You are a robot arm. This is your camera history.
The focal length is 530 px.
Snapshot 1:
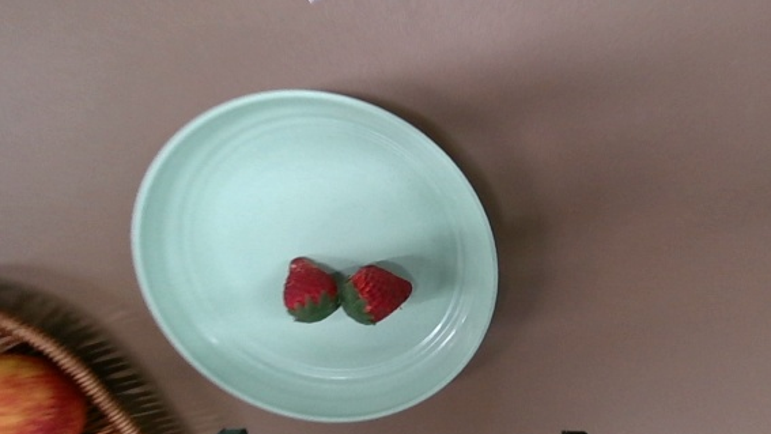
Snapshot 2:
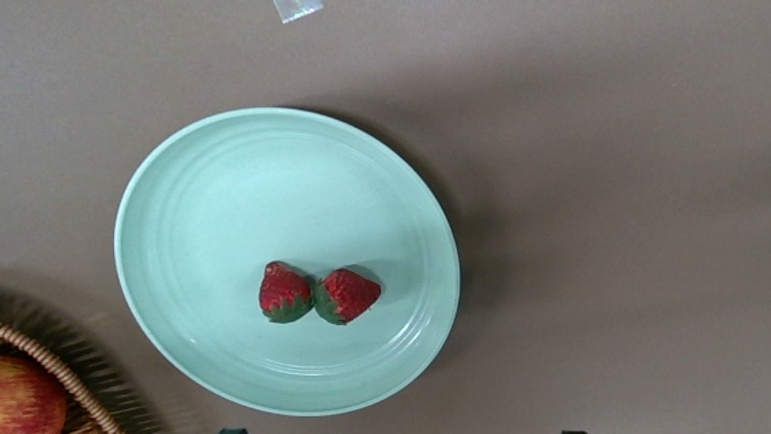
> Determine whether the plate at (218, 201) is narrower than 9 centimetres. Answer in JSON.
{"value": false}
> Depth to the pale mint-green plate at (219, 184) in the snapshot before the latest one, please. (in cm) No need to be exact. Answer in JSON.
{"value_cm": 29}
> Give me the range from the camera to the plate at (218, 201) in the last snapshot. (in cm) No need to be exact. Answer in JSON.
{"value_cm": 31}
